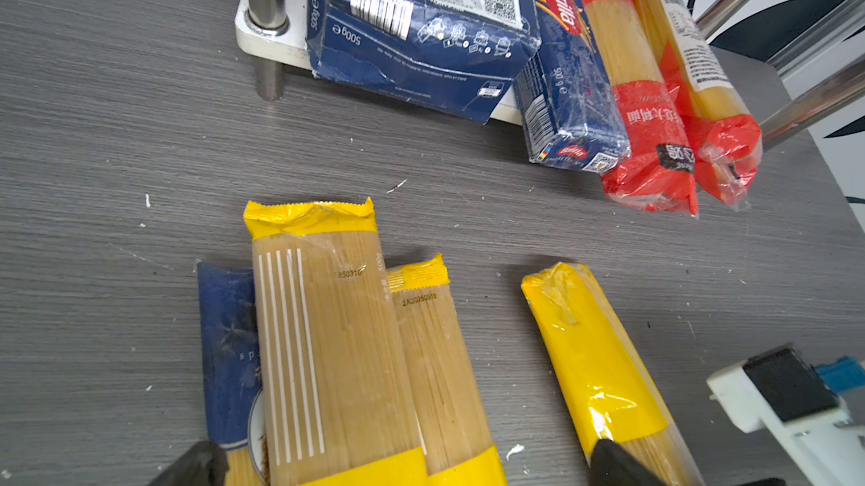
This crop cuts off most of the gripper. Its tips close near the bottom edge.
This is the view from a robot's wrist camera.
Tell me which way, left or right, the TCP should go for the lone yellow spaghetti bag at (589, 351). Looks like right.
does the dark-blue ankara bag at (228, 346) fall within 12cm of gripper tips No
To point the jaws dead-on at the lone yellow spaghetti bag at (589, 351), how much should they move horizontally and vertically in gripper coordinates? Move 14.5cm to the right and 10.6cm down.
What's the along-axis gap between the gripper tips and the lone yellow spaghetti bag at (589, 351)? Approx. 16.1cm.
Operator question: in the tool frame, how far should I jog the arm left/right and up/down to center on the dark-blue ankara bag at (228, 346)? Shift 9.9cm to the left and 6.0cm down.
